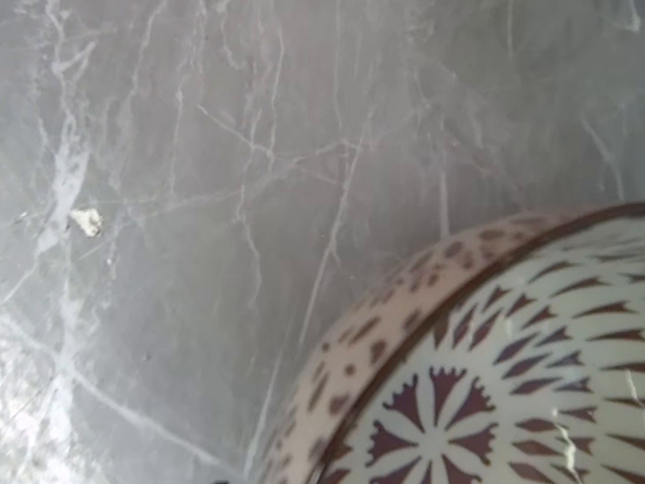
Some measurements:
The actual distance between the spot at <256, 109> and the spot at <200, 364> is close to 2.4 inches.
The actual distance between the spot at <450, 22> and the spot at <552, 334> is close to 3.0 inches.
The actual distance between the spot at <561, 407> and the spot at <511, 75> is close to 3.1 inches.
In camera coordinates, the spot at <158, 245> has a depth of 5.6 inches.
